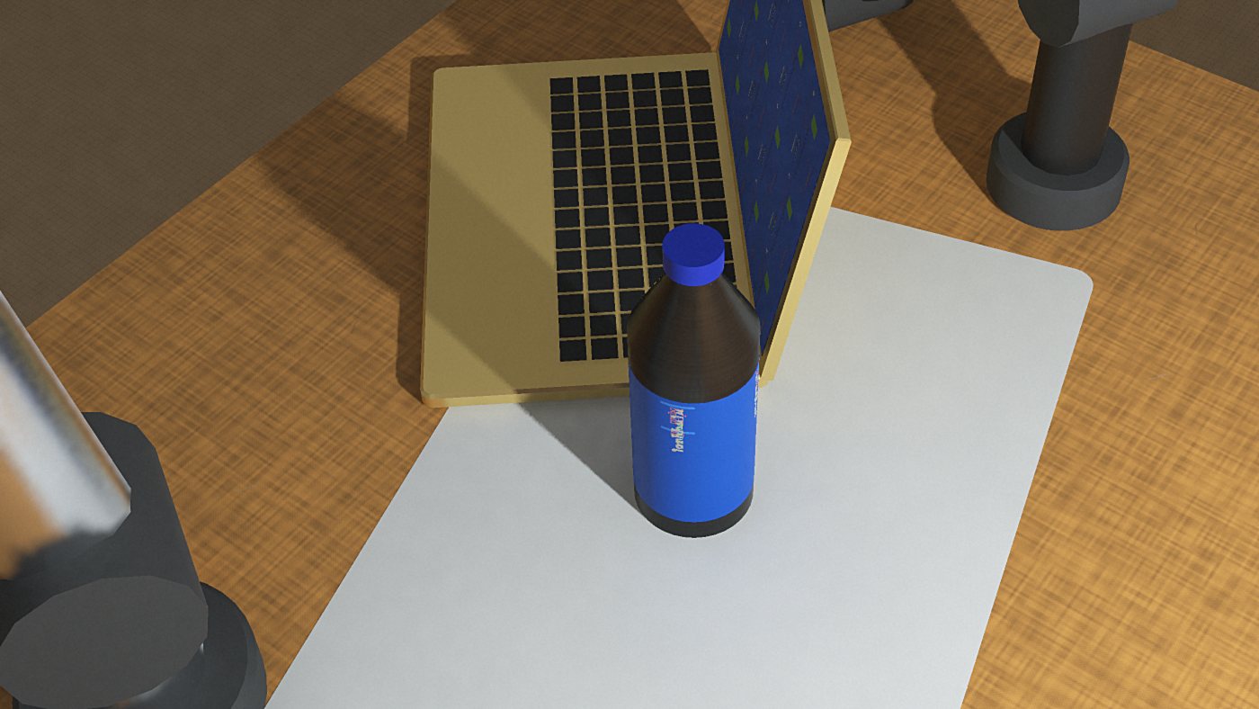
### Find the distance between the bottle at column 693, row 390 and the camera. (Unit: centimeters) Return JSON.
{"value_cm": 85.5}

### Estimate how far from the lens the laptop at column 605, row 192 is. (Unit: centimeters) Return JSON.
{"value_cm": 111.9}

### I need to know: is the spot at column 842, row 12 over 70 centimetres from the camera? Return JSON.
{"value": true}

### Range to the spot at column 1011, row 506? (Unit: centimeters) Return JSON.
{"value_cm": 95.8}

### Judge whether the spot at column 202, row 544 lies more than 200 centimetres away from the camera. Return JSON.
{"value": false}

